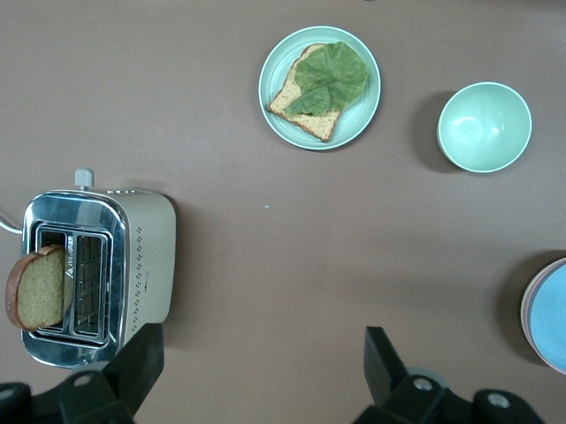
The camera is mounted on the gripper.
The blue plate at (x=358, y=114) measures 201 millimetres across.
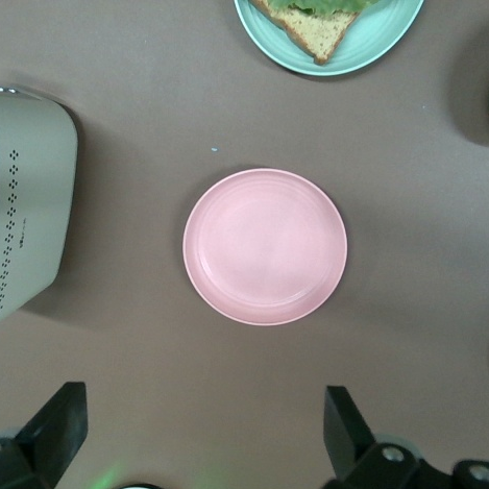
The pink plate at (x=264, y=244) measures 201 millimetres across.
